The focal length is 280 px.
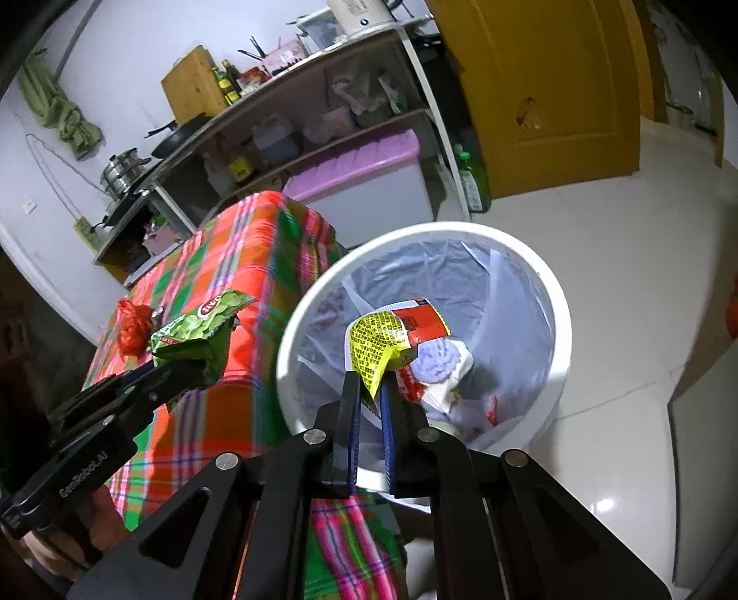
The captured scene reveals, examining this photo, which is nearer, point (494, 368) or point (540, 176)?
point (494, 368)

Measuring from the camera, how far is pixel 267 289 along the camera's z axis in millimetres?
279

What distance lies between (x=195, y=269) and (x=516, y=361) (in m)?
0.43

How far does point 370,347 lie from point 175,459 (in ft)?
0.61

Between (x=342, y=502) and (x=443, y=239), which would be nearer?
(x=342, y=502)

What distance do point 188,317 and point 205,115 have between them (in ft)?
3.99

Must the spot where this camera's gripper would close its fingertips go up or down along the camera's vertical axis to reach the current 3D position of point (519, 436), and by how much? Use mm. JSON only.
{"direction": "down", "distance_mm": 34}

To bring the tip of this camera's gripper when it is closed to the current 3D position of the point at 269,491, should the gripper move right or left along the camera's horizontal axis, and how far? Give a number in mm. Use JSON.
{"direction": "left", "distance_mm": 25}

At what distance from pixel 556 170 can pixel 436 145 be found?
53.2cm

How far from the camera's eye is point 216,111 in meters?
0.87

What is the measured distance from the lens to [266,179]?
1.14m

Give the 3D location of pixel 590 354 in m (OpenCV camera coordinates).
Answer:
(0.544, 0.109, 0.528)

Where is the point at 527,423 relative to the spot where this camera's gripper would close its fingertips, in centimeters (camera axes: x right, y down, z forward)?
(8.9, 2.7, 0.3)

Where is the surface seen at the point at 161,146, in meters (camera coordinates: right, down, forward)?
(-0.814, -0.647, 0.753)

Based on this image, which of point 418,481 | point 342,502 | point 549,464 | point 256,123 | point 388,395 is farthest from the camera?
point 256,123

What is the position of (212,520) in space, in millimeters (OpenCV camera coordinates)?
(-34, 46, 42)

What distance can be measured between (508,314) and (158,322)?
434mm

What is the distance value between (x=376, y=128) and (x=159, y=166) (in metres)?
0.84

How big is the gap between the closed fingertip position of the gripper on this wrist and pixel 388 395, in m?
0.03

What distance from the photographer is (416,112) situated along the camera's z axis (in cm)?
85.1

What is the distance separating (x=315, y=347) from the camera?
10.93 inches

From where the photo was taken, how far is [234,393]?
189 millimetres

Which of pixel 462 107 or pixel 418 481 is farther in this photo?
pixel 462 107

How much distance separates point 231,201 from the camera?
1.20 m

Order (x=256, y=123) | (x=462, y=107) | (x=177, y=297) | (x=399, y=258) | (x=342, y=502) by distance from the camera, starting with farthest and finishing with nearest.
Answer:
(x=256, y=123), (x=462, y=107), (x=177, y=297), (x=399, y=258), (x=342, y=502)

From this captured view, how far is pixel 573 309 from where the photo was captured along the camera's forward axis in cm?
61.3

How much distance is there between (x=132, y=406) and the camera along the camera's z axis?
87 mm
